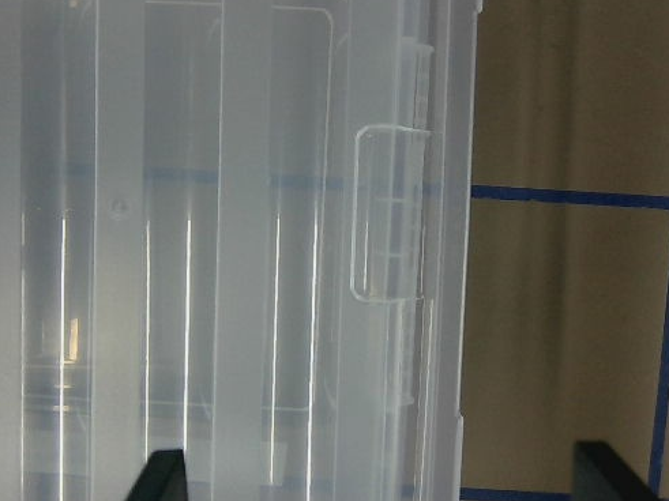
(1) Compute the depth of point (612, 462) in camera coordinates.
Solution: Close to 13.4 cm.
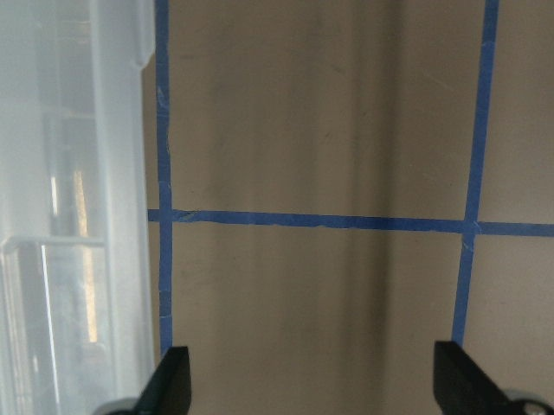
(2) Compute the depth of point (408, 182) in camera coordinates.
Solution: Close to 30.7 cm.
